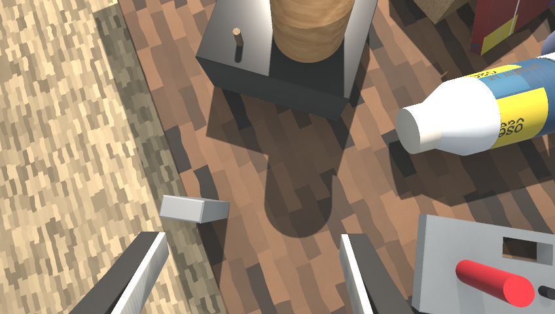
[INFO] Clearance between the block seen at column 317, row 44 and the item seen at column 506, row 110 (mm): 34
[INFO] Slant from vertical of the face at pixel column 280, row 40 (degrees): 0
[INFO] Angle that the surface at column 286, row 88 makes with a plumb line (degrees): 0
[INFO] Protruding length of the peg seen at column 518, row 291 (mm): 41
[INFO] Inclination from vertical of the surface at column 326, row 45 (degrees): 0
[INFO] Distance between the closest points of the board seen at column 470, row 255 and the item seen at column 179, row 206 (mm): 130
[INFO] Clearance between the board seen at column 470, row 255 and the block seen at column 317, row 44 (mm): 85
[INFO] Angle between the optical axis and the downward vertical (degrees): 10
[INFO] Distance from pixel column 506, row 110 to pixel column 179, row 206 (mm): 183
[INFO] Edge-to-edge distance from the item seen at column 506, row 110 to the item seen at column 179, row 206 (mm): 124
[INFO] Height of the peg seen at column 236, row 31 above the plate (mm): 12
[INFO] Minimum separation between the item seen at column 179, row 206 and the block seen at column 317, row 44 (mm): 79
